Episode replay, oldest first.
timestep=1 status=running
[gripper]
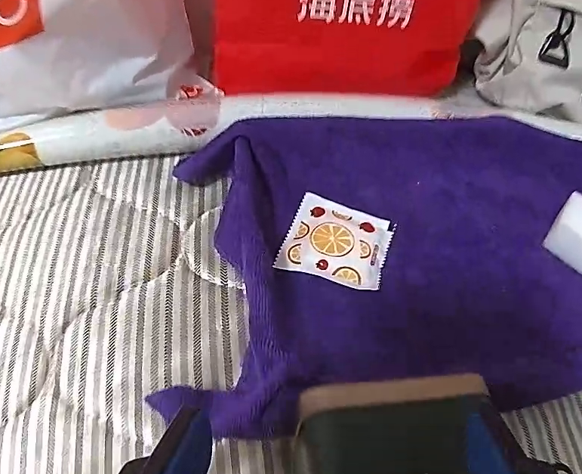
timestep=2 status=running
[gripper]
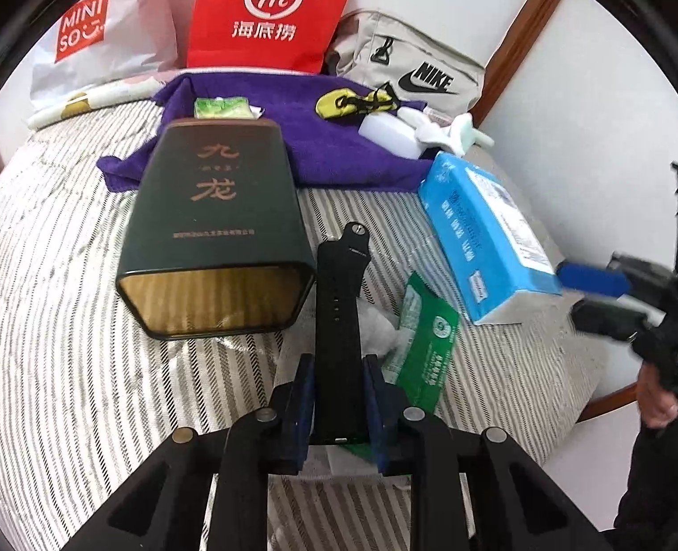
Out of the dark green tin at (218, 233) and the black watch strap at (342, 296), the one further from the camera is the black watch strap.
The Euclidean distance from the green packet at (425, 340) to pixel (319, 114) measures 290 mm.
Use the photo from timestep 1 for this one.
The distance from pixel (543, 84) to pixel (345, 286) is 305 mm.
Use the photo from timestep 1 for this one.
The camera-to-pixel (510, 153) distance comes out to 348 mm.
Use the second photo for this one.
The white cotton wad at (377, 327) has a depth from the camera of 143 mm.
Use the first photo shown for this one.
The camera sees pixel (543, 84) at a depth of 387 mm.
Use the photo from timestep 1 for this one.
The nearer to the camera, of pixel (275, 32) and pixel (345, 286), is pixel (345, 286).
